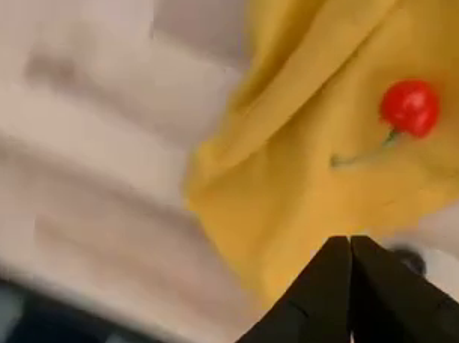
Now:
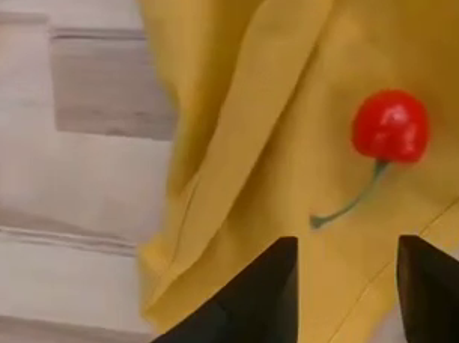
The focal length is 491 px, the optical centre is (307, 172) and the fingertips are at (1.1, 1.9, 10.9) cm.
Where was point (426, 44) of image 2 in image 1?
[455, 54]
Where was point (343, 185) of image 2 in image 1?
[362, 141]
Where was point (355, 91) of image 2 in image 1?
[391, 75]
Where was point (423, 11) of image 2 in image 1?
out of view
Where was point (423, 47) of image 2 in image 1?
[452, 56]
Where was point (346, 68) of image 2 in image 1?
[389, 55]
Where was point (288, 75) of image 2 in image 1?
[344, 50]
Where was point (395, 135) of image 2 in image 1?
[411, 115]
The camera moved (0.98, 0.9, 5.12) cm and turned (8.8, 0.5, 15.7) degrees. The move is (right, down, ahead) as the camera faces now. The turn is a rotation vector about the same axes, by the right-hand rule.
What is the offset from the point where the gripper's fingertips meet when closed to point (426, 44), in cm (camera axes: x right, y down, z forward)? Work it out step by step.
Match in image 1: (455, 54)
Lens distortion: small
Corrected for the turn = (455, 54) rotated by (-8.8, -0.5, -15.7) degrees = (420, 97)
Shift in y = 97 - 44 = 53 px
Pixels from centre = 97 - 172 = -75 px
Depth = (focal length * move down - pixels from centre * move ahead) / shift = (491 * 0.9 - (-75) * 5.12) / 53 = (441.9 - (-384)) / 53 = 825.9 / 53 = 15.6 cm
Right of the camera = (x - centre x) * depth / focal length = (426 - 307) * 15.6 / 491 = 3.8 cm
Down from the camera = (y - centre y) * depth / focal length = (44 - 172) * 15.6 / 491 = -4.1 cm
Offset = (right, down, depth) - fingertips = (3.8, -4.1, 15.6) - (1.1, 1.9, 10.9) = (2.7, -6.0, 4.7) cm
Would the fingertips close on that exact spot? no
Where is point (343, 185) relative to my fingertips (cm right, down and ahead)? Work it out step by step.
Match in image 1: (362, 141)
Lens distortion: small
Corrected for the turn = (362, 141) rotated by (-8.8, -0.5, -15.7) degrees = (358, 202)
Shift in y = 202 - 185 = 17 px
Pixels from centre = 202 - 172 = 30 px
Depth = (focal length * move down - pixels from centre * move ahead) / shift = (491 * 0.9 - 30 * 5.12) / 17 = (441.9 - 153.6) / 17 = 288.3 / 17 = 17.0 cm
Right of the camera = (x - centre x) * depth / focal length = (343 - 307) * 17.0 / 491 = 1.2 cm
Down from the camera = (y - centre y) * depth / focal length = (185 - 172) * 17.0 / 491 = 0.5 cm
Offset = (right, down, depth) - fingertips = (1.2, 0.5, 17.0) - (1.1, 1.9, 10.9) = (0.1, -1.4, 6.1) cm
Would the fingertips close on that exact spot? no
